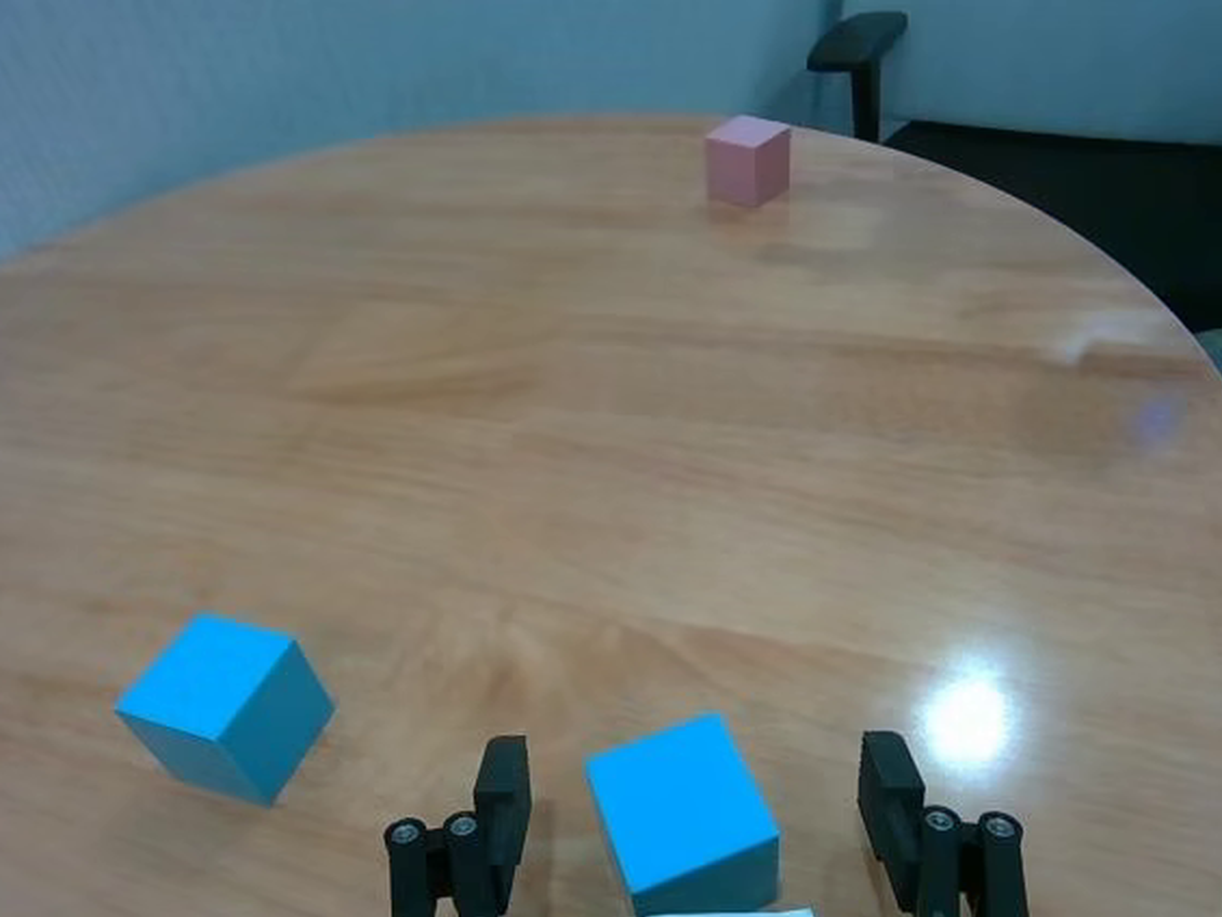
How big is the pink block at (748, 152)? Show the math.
True size: about 4.2 cm
Endpoints: (748, 117), (748, 206)
Apparent size = 206 - 117 = 89 px
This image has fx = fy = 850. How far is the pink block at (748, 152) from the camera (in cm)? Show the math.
Depth = focal length * true size / apparent size = 850 * 4.2 / 89 = 40.1 cm
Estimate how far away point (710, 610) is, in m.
0.236
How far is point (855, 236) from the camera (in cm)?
38.2
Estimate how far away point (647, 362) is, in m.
0.326
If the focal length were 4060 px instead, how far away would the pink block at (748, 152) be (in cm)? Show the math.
Depth = focal length * true size / apparent size = 4060 * 4.2 / 89 = 191.6 cm
